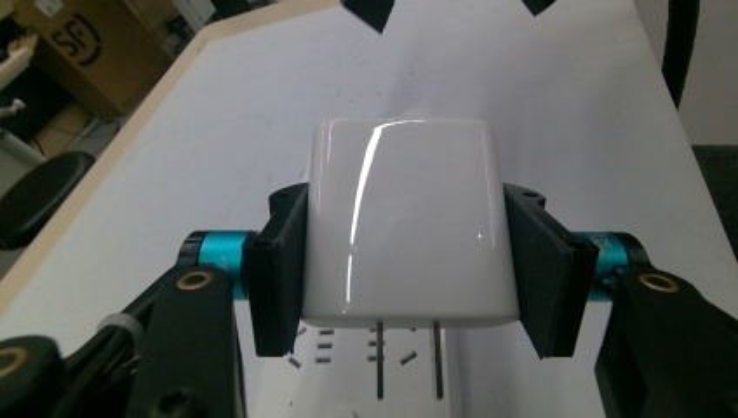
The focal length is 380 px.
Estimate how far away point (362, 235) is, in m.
0.080
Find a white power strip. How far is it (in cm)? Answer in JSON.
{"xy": [319, 382], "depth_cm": 16.4}
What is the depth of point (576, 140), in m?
0.227
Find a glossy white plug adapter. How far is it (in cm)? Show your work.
Pixel: (408, 256)
Endpoints: (308, 223), (505, 223)
Span in pixels = 505 - 308 = 197 px
Physical span: about 4.3 cm
Distance from the camera = focal length * physical span / span in pixels = 380 * 4.3 / 197 = 8.3 cm
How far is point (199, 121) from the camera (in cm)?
40.8
